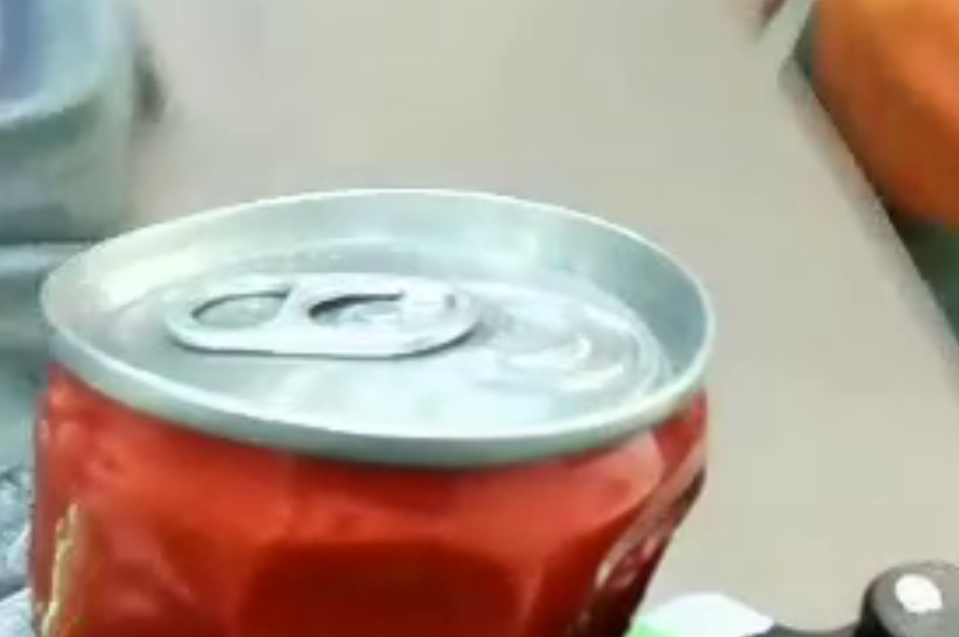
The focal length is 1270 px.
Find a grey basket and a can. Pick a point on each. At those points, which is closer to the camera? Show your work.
Grey basket: pixel (15, 169), depth ≈ 39.6 cm
Can: pixel (372, 439), depth ≈ 10.0 cm
Depths: 10.0 < 39.6
Closer: can
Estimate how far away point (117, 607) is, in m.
0.105
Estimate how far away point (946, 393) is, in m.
0.475
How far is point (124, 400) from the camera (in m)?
0.107
